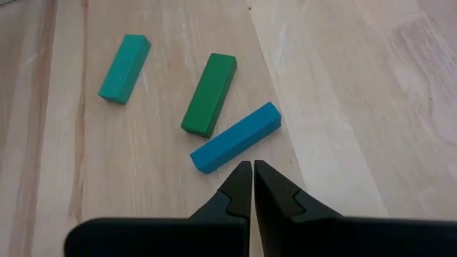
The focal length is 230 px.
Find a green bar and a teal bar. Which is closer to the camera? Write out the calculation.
Green bar: pixel (210, 94), depth: about 19.5 cm
Teal bar: pixel (123, 58), depth: about 22.8 cm
Depths: 19.5 < 22.8
Closer: green bar
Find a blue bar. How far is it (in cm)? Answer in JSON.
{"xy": [236, 137], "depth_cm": 16.9}
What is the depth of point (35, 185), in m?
0.22
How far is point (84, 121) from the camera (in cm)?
23.0
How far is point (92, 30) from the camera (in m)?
0.27
